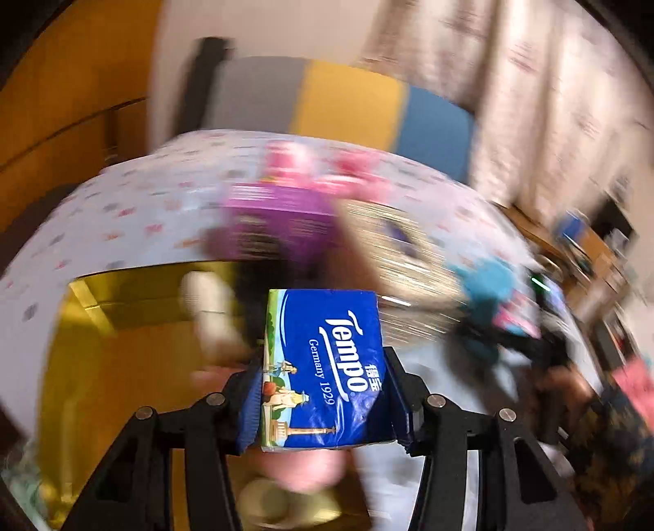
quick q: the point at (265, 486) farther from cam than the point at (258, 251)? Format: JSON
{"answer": false}
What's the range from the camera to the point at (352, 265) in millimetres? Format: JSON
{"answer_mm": 258}
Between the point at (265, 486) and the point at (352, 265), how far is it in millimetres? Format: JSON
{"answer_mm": 228}
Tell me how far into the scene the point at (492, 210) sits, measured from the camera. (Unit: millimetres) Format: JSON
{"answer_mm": 827}
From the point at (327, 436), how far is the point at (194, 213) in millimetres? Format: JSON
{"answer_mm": 425}
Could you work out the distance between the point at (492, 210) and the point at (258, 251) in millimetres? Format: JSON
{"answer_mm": 970}
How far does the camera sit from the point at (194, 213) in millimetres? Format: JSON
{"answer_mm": 388}
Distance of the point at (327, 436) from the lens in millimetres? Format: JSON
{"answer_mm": 81}
